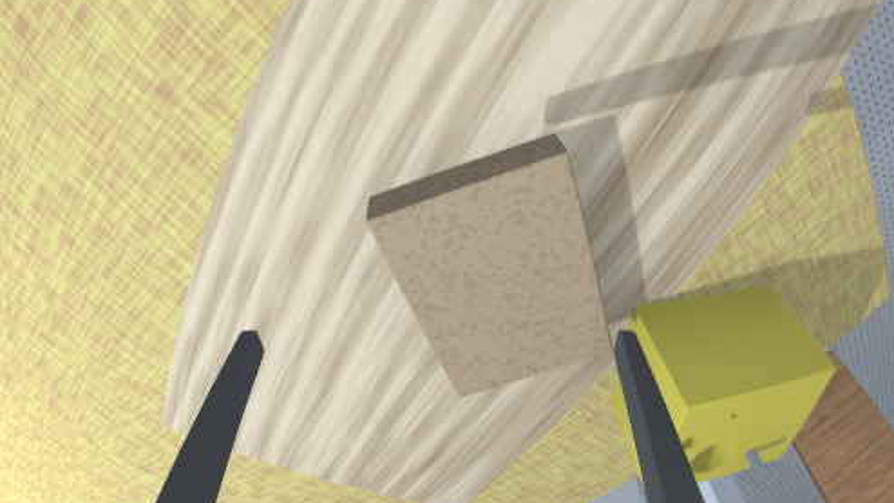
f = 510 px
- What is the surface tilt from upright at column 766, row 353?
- ~0 deg
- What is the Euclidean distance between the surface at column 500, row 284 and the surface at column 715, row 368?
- ~0.099 metres
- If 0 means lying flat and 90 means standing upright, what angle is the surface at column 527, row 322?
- ~0 deg
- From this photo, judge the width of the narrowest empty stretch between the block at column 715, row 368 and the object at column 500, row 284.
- ~0.015 metres
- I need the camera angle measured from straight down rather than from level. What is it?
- ~34 deg
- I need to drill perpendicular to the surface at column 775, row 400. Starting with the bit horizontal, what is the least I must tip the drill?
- ~90 deg
